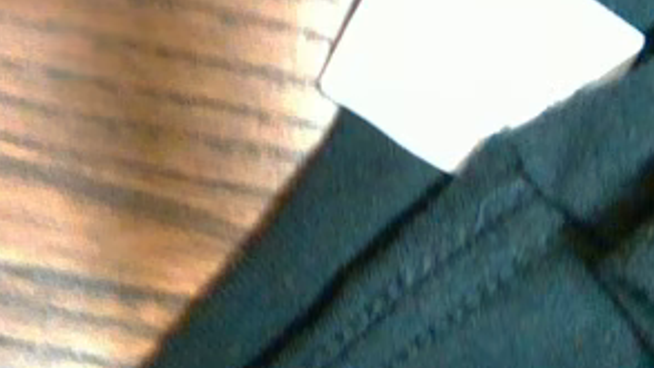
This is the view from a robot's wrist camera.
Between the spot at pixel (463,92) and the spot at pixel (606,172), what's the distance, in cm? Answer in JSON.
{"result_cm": 2.2}
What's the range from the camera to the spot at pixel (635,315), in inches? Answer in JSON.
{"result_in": 3.8}
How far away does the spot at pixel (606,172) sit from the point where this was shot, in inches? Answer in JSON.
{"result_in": 3.8}
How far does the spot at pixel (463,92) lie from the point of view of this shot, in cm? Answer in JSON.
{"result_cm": 9.5}
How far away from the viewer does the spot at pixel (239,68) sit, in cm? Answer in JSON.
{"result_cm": 9.6}
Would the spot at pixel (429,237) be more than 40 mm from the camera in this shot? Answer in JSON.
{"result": true}
